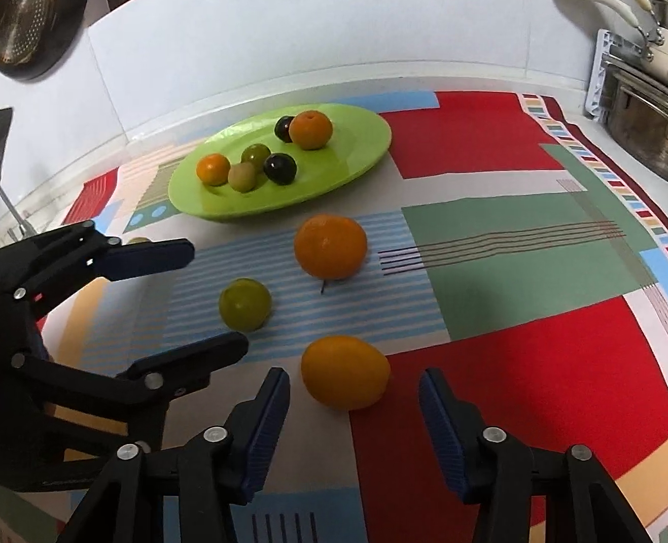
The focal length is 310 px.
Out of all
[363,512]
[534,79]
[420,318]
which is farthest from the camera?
[534,79]

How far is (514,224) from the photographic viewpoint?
19.3 centimetres

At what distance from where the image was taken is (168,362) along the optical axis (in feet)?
0.342

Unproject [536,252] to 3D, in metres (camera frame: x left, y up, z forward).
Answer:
(-0.132, 0.014, 0.174)

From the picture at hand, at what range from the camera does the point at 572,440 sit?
97mm

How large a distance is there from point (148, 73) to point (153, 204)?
19.7cm

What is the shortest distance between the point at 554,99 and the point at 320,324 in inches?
18.18

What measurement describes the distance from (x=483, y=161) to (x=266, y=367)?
9.84 inches

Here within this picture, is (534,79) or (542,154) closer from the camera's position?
(542,154)

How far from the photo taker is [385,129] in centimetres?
26.8

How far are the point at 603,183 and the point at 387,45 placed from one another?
0.297 metres

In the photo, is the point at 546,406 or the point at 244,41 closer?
the point at 546,406

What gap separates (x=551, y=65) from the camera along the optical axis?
0.309 m

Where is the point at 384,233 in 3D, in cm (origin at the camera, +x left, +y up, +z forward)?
(-3.3, 2.5, 20.3)

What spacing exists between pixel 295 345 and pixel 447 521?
11.2cm

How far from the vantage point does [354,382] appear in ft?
0.377

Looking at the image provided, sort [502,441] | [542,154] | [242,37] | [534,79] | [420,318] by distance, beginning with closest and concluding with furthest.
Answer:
[502,441] < [420,318] < [542,154] < [242,37] < [534,79]

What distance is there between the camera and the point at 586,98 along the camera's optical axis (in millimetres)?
324

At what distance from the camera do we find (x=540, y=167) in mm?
241

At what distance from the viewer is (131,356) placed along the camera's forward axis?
0.167 metres

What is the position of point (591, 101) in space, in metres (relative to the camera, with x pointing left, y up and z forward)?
(-0.397, 0.281, 0.311)

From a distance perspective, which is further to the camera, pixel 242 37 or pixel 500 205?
pixel 242 37

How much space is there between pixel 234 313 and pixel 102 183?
0.390m
